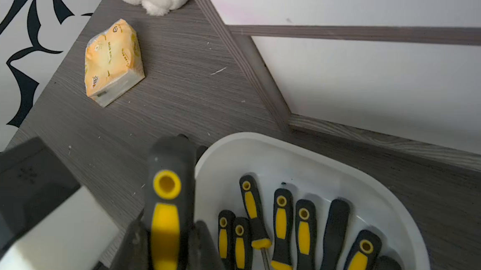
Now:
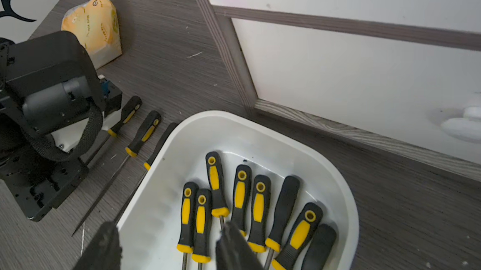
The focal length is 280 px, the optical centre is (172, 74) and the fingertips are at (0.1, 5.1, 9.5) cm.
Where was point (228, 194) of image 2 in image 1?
[269, 223]
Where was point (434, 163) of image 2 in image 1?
out of view
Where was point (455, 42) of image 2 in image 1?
out of view
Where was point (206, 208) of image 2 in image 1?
[245, 240]
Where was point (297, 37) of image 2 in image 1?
[327, 49]
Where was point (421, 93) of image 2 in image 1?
out of view
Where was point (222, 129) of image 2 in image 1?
[253, 151]
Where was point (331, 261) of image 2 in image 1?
out of view
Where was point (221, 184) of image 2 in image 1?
[259, 212]
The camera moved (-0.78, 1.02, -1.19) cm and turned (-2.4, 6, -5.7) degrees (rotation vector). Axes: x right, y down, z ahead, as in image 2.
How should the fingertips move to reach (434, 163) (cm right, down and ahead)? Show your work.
In image 1: out of view, so can't triangulate
Estimated depth ~ 21.4 cm
Right of the camera ~ 20.1 cm
Down from the camera ~ 6.3 cm
Offset = (right, down, depth) - fingertips = (20.1, 6.3, 21.4) - (0.1, 5.1, 9.5) = (20.0, 1.2, 11.9) cm
Between the fingers? no
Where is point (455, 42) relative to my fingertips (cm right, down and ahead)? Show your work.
In image 1: out of view, so can't triangulate
Estimated depth ~ 12.2 cm
Right of the camera = (x - centre x) * depth / focal length = (455 - 172) * 12.2 / 280 = 12.3 cm
Down from the camera = (y - centre y) * depth / focal length = (42 - 74) * 12.2 / 280 = -1.4 cm
Offset = (right, down, depth) - fingertips = (12.3, -1.4, 12.2) - (0.1, 5.1, 9.5) = (12.2, -6.5, 2.7) cm
Between the fingers? no
